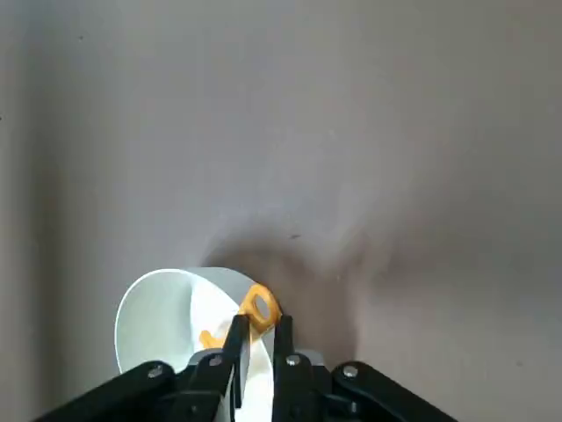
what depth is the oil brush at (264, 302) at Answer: 0.189 metres from the camera.
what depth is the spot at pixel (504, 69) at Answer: 0.151 metres from the camera.
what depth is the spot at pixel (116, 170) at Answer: 0.269 metres from the camera.
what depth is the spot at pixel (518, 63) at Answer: 0.149 metres from the camera.
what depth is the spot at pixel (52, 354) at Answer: 0.345 metres from the camera.
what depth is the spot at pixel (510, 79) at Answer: 0.150 metres from the camera.
